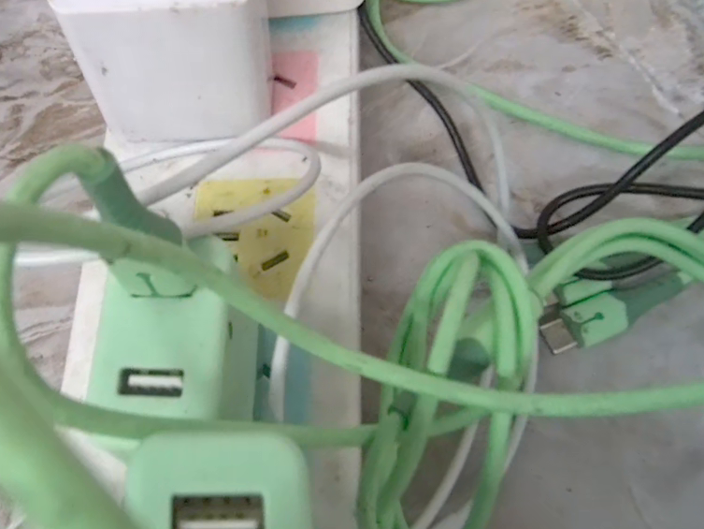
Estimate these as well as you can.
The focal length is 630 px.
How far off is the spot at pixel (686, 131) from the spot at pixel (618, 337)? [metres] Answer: 0.061 metres
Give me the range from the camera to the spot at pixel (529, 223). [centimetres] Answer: 20.3 centimetres
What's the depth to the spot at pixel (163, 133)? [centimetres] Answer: 16.7 centimetres
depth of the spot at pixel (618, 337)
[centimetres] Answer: 19.1 centimetres
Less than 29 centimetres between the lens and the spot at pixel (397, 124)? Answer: Yes
